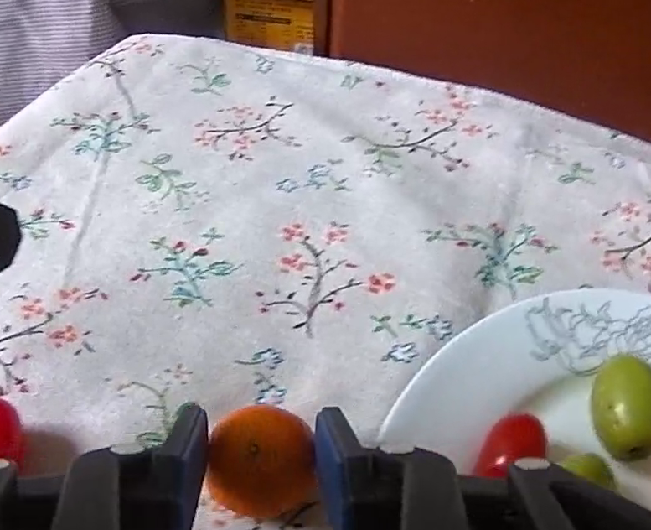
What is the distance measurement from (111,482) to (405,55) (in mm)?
304

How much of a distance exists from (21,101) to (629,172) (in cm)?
50.7

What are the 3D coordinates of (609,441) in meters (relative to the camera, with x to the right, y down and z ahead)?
(0.090, 0.054, 0.175)

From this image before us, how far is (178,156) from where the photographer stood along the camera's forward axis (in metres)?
0.29

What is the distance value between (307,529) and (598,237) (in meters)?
0.18

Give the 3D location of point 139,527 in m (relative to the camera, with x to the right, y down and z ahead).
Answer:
(-0.030, 0.043, 0.093)

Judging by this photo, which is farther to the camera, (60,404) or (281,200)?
(281,200)

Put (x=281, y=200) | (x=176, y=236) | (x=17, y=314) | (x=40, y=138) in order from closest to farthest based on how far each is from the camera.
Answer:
(x=17, y=314)
(x=176, y=236)
(x=281, y=200)
(x=40, y=138)

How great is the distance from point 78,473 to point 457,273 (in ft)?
0.60

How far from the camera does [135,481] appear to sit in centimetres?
9.5

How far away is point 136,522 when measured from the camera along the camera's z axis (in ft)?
0.30

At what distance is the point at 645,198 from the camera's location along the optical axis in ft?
0.89

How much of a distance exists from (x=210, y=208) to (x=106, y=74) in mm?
140

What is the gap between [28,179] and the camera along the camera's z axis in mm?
275

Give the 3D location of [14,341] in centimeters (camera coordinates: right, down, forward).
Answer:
(-11.3, 2.8, 20.8)

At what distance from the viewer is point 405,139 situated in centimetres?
30.9

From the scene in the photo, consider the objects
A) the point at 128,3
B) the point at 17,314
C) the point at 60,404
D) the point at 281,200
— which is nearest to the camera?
the point at 60,404

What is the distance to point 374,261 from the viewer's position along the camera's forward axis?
24.7 cm

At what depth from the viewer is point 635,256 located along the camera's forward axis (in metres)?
0.26

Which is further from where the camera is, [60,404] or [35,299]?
[35,299]

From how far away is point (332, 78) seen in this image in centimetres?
34.0

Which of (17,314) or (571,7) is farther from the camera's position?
(571,7)
